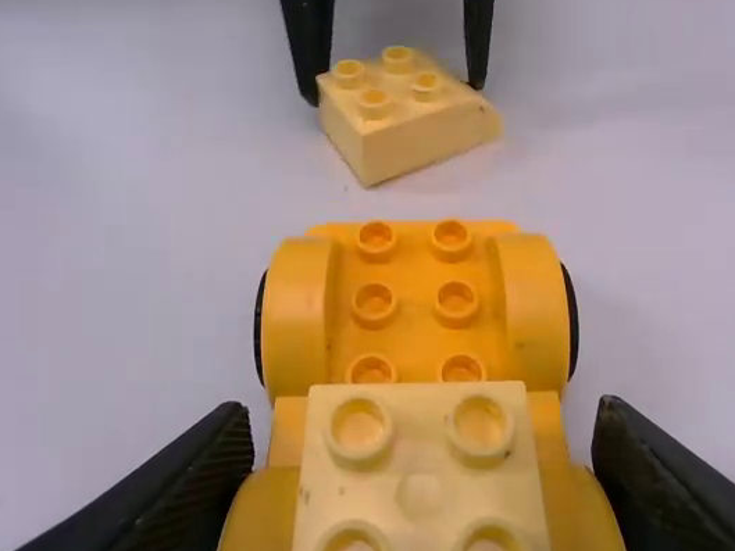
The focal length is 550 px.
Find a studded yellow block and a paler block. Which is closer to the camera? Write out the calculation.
Studded yellow block: pixel (395, 114), depth ≈ 15.2 cm
Paler block: pixel (420, 471), depth ≈ 7.0 cm
Depths: 7.0 < 15.2
Answer: paler block
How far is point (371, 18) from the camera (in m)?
0.220
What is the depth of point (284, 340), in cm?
9.4
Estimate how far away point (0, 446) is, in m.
0.113
